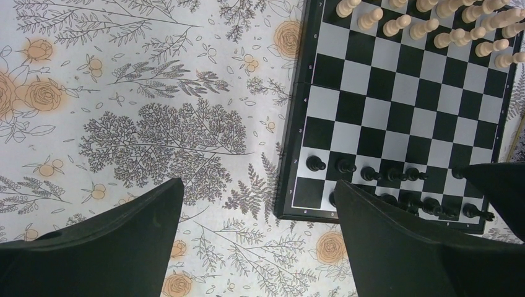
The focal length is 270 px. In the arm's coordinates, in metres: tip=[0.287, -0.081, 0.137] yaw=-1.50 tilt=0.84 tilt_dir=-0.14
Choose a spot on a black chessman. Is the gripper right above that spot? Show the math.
Black chessman: pixel (471, 211)
Where the gripper would land: (232, 162)
Offset right in the picture ≈ 0.288 m
Offset up in the picture ≈ -0.064 m
Picture right, in the arm's axes = (cos(yaw), sin(yaw)) = (cos(-1.50), sin(-1.50)) = (0.071, -0.997)
Picture up, in the arm's axes = (-sin(yaw), cos(yaw)) = (0.997, 0.071)
Move = offset right × picture right + offset up × picture up = 0.288 × (0.071, -0.997) + (-0.064) × (0.997, 0.071) = (-0.043, -0.292) m
New position = tip + move = (0.287, -0.081) + (-0.043, -0.292) = (0.244, -0.373) m
Length of the move = √((-0.043)² + (-0.292)²) = 0.295 m
Lined up (within 0.02 m)? 0.295 ≥ 0.02, so no
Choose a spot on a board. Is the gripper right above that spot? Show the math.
Board: pixel (398, 106)
Where the gripper would land: (232, 162)
Offset right in the picture ≈ 0.181 m
Offset up in the picture ≈ 0.060 m
Picture right, in the arm's axes = (cos(yaw), sin(yaw)) = (cos(-1.50), sin(-1.50)) = (0.071, -0.997)
Picture up, in the arm's axes = (-sin(yaw), cos(yaw)) = (0.997, 0.071)
Move = offset right × picture right + offset up × picture up = 0.181 × (0.071, -0.997) + 0.060 × (0.997, 0.071) = (0.073, -0.176) m
New position = tip + move = (0.287, -0.081) + (0.073, -0.176) = (0.360, -0.257) m
Length of the move = √(0.073² + (-0.176)²) = 0.191 m
Lined up (within 0.02 m)? 0.191 ≥ 0.02, so no
